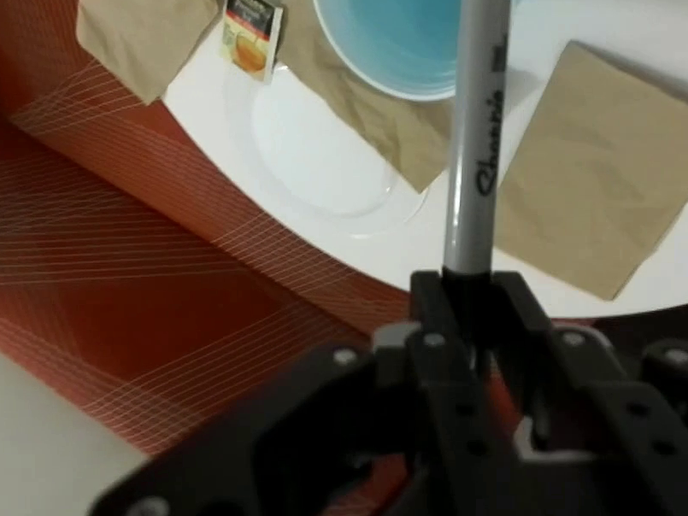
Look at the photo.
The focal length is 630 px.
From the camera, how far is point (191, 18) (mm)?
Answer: I'd estimate 474 mm.
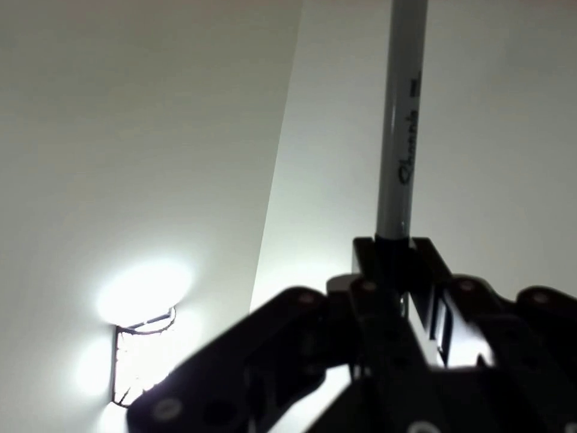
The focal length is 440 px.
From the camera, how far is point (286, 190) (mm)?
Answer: I'd estimate 1674 mm.
